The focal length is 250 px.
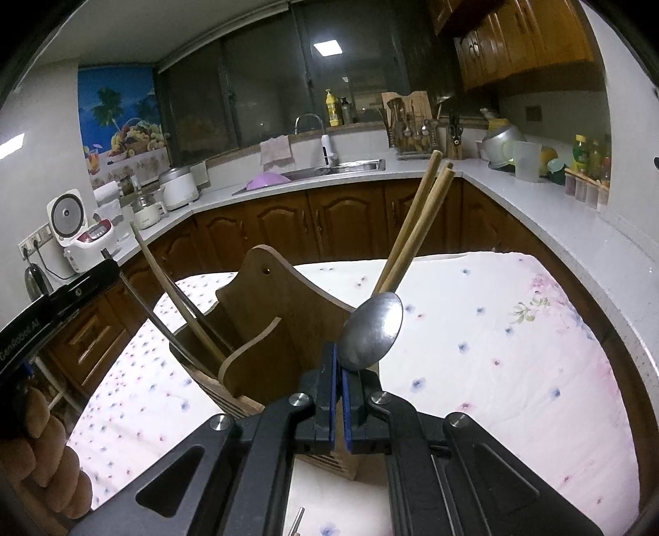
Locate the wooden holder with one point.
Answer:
(264, 330)

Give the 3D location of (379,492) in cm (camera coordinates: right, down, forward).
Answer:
(3.8, 17.7, 15.8)

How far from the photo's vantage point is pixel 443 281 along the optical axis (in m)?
0.377

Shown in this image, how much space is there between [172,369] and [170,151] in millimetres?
2249

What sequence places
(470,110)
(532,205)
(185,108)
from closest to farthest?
(532,205), (470,110), (185,108)

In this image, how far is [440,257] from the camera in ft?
1.379

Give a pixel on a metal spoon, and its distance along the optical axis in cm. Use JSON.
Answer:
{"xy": [371, 332], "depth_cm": 9.5}

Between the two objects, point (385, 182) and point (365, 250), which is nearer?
point (385, 182)

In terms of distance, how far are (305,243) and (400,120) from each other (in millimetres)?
857

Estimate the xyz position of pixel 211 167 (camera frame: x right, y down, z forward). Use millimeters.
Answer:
(-942, -886, 1636)

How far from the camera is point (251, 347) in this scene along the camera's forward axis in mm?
150

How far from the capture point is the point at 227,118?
1560 millimetres

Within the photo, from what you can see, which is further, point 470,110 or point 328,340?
point 470,110

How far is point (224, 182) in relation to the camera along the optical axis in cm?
168.8

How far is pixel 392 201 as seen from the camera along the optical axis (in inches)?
41.91

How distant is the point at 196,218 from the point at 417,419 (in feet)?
4.987

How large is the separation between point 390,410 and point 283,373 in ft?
0.396

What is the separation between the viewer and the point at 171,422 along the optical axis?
0.765 feet

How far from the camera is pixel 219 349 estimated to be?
0.635 ft
